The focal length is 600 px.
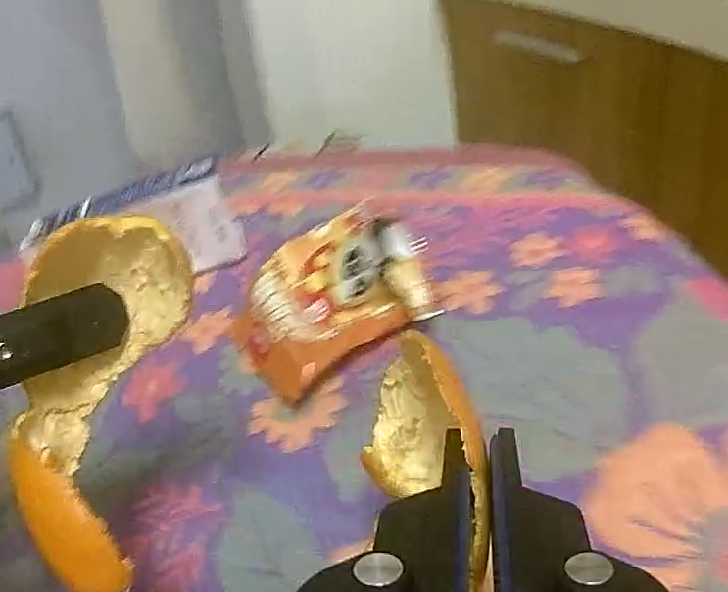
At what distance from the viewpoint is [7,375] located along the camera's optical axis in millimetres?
136

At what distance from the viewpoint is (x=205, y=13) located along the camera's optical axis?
3.066 ft

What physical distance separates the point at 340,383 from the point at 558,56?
45.3cm

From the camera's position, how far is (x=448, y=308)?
27.7 cm

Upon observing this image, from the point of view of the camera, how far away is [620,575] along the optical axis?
7.1cm

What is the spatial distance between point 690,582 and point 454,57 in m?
0.746

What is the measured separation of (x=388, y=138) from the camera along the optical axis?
0.818 m

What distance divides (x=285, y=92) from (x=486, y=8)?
10.45 inches

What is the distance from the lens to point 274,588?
18.2cm

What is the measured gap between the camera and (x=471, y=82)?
2.471 ft

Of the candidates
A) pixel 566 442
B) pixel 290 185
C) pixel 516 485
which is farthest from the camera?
pixel 290 185

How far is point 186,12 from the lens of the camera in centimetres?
91.9

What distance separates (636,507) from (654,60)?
40.9 centimetres

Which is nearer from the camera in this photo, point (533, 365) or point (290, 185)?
point (533, 365)

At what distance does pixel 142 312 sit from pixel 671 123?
0.459 metres

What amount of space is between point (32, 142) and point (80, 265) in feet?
6.745

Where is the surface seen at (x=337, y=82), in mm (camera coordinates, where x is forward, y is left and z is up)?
(746, 41, 272)

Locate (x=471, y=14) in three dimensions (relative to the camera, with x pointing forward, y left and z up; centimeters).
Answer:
(68.1, -12.1, 34.9)

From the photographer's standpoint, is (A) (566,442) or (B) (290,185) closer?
(A) (566,442)

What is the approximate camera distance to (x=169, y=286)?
6.12 inches

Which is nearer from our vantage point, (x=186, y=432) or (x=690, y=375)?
(x=690, y=375)

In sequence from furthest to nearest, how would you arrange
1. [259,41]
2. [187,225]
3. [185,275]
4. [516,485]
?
[259,41] → [187,225] → [185,275] → [516,485]

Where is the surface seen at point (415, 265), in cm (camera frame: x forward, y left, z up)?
(26.7, -2.3, 1.4)
